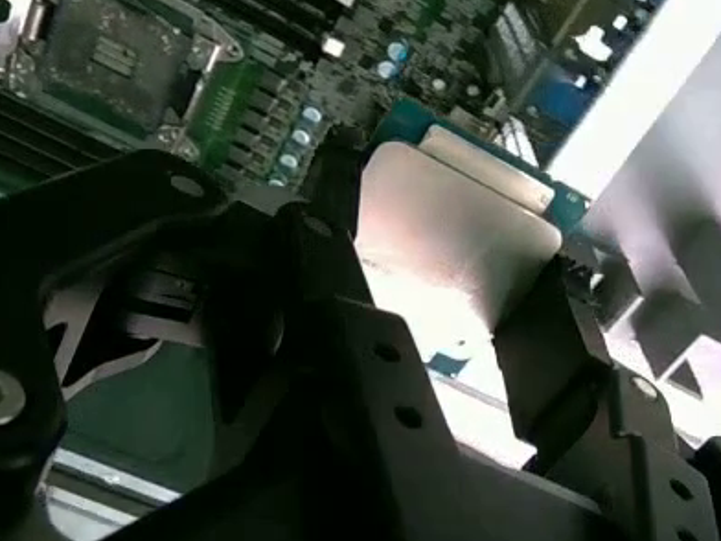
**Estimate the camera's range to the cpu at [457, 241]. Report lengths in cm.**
about 14.4 centimetres

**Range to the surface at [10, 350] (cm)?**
about 7.0 centimetres

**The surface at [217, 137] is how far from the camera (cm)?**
about 35.8 centimetres

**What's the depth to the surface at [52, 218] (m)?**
about 0.089 metres

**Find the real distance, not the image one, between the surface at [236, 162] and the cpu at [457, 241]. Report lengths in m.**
about 0.236 metres

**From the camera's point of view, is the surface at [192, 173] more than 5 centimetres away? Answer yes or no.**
yes

